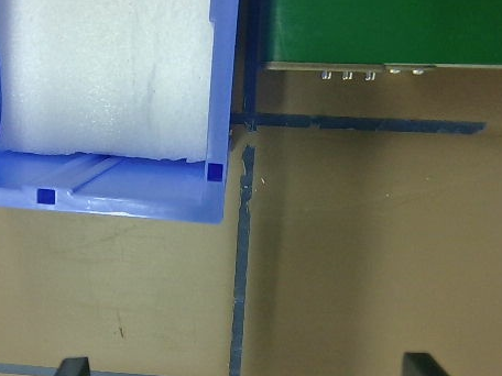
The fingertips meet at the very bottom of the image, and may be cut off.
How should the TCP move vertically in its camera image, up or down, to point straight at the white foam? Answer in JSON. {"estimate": "up"}
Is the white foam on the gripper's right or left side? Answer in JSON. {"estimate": "left"}
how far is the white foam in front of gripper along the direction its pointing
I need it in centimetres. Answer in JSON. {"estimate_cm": 24.2}
